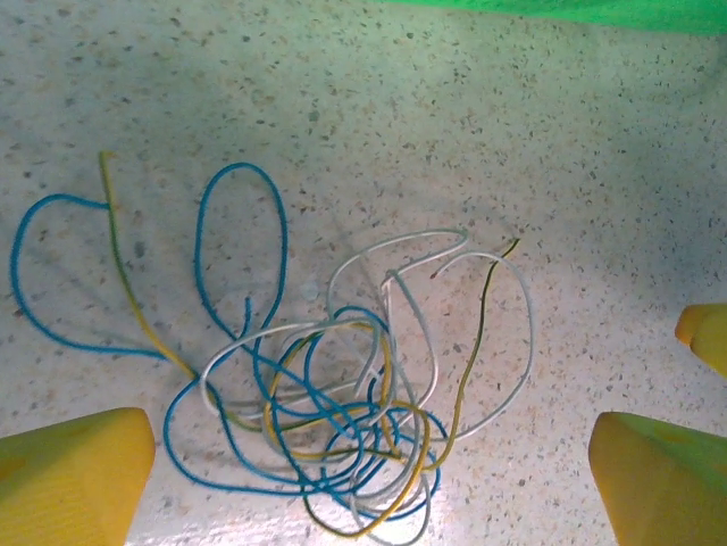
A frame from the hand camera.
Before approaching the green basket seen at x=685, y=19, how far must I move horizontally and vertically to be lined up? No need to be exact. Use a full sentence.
You point straight at the green basket after moving 16 centimeters to the right and 9 centimeters up.
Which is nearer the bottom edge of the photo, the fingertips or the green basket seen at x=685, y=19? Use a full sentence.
The fingertips are closer to the bottom edge than the green basket seen at x=685, y=19.
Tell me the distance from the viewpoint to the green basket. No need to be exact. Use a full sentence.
Along the camera's viewing axis, the green basket is 23 centimeters out.
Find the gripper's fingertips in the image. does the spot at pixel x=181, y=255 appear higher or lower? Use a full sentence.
In the image, the spot at pixel x=181, y=255 appears higher than the gripper's fingertips.
